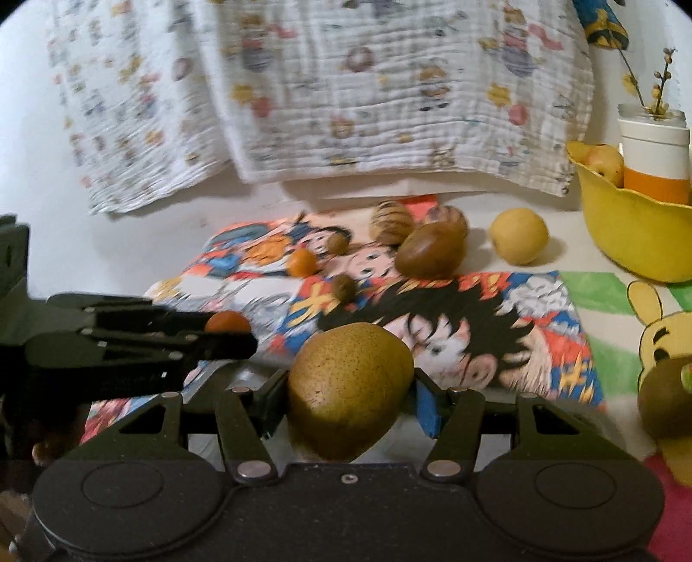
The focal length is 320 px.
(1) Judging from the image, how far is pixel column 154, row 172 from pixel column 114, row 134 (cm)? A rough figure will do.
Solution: 14 cm
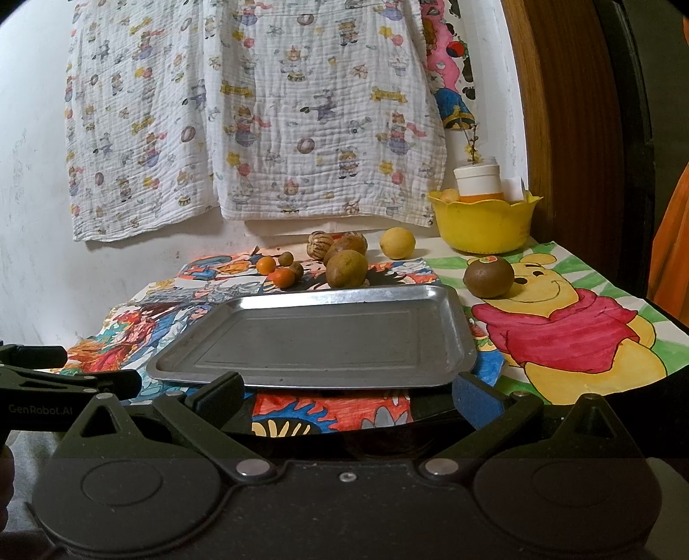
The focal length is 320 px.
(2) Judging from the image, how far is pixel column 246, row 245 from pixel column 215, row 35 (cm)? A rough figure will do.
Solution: 49 cm
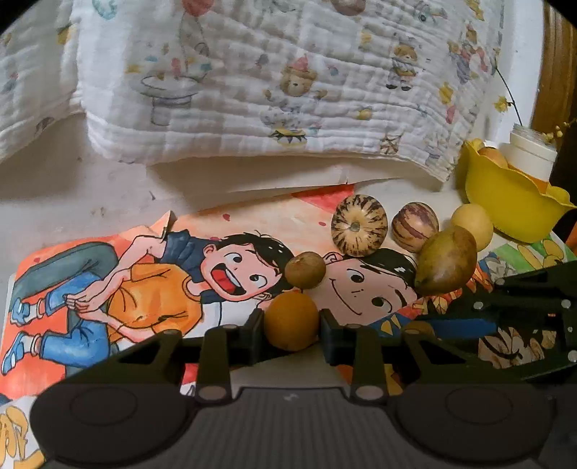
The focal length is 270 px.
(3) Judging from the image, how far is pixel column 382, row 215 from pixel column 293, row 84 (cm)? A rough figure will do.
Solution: 13 cm
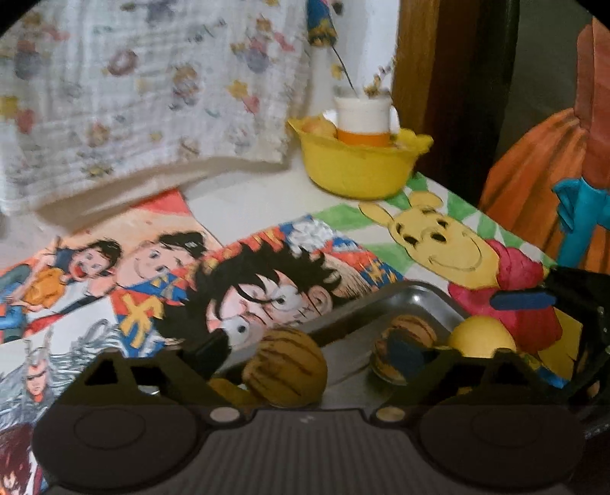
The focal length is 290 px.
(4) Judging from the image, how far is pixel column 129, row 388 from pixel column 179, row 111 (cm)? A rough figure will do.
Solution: 34 cm
